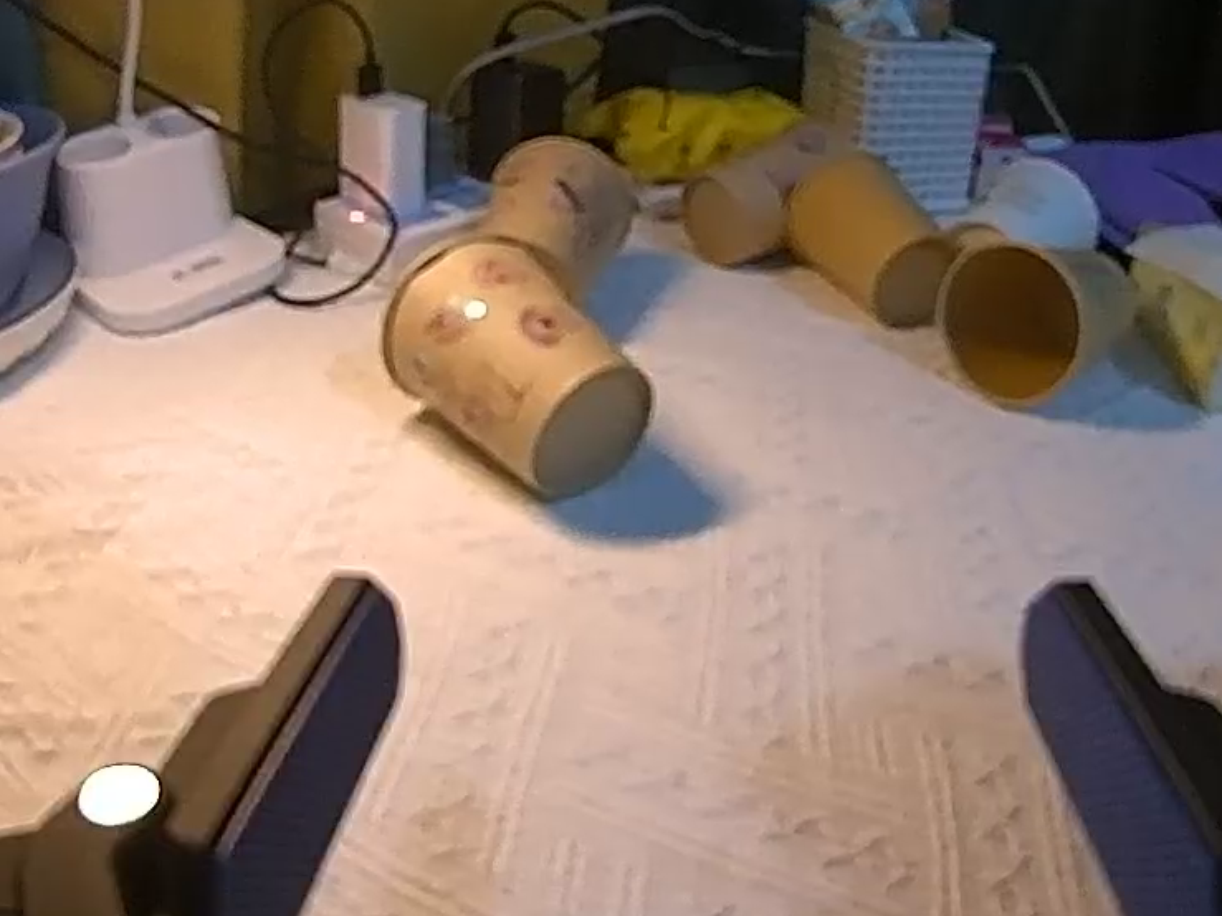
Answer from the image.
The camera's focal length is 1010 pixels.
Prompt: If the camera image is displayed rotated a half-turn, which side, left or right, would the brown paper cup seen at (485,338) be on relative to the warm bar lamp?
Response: left

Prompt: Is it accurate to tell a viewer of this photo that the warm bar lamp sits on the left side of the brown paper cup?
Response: yes

